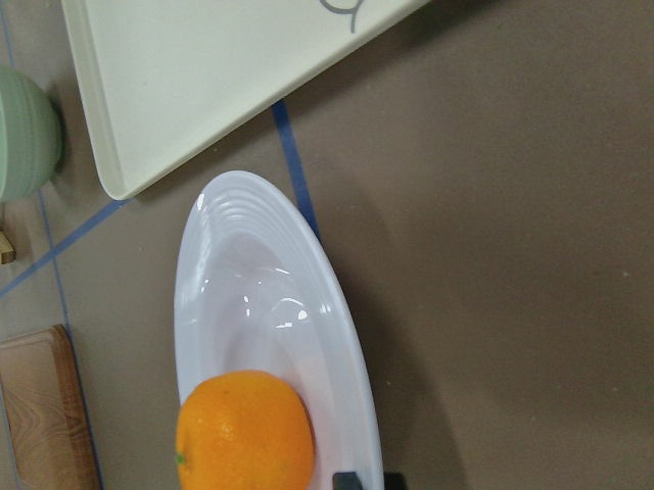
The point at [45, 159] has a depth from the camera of 44.1 centimeters.
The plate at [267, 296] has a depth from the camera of 24.9 centimeters.
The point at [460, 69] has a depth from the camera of 18.3 centimeters.
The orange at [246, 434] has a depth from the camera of 20.0 centimeters.
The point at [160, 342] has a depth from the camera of 37.7 centimeters.
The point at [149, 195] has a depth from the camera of 36.2 centimeters.
